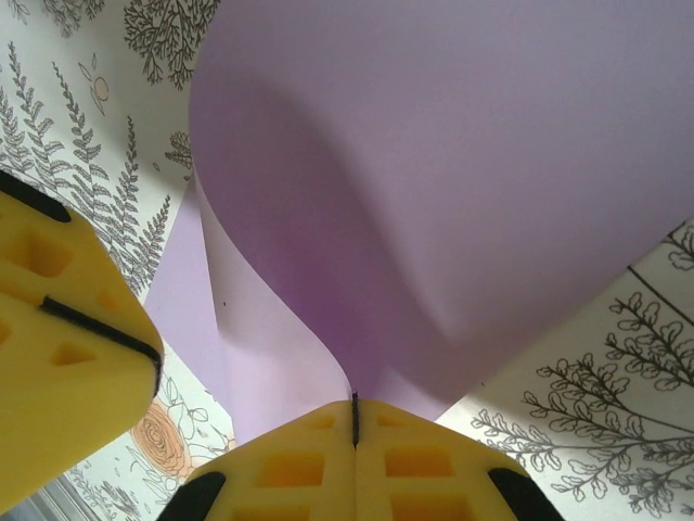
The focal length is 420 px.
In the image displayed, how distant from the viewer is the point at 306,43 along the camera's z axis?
97 millimetres

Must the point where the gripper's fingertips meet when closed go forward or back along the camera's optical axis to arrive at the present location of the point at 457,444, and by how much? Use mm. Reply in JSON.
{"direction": "back", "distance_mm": 23}

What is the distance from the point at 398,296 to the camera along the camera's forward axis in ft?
0.34

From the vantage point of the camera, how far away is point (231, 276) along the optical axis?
0.12 metres

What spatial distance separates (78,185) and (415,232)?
13.9 cm

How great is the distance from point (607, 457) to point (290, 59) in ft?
0.37

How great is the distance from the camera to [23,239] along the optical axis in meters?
0.08

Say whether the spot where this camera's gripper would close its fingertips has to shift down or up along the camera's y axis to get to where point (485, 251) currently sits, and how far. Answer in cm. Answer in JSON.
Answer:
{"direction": "up", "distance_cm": 3.7}

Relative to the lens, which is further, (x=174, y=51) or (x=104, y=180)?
(x=104, y=180)

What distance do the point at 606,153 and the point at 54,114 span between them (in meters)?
0.18

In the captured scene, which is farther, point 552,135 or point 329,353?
point 329,353

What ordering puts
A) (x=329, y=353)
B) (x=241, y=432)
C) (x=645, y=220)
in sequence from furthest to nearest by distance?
(x=241, y=432) → (x=329, y=353) → (x=645, y=220)

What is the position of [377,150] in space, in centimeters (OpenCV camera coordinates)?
(0.6, -2.5, 9.5)

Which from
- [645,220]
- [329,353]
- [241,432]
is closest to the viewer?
[645,220]

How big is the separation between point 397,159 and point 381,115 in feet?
0.03

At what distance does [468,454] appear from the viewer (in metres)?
0.07

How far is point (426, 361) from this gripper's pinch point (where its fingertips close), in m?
0.02

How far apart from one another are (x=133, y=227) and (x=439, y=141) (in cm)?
11.5

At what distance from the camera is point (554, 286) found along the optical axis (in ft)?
0.27

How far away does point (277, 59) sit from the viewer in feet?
0.33

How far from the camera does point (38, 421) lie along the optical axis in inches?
2.46

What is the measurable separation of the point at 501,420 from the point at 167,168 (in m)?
0.12

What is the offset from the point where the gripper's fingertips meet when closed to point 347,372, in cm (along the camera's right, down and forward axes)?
(-0.2, -0.5, 2.1)

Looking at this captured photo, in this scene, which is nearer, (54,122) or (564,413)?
(564,413)

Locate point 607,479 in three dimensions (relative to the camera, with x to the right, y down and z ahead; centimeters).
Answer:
(5.4, 4.6, 8.8)

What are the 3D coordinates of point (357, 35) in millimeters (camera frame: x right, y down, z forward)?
(2, -48, 90)

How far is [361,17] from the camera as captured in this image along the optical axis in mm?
89
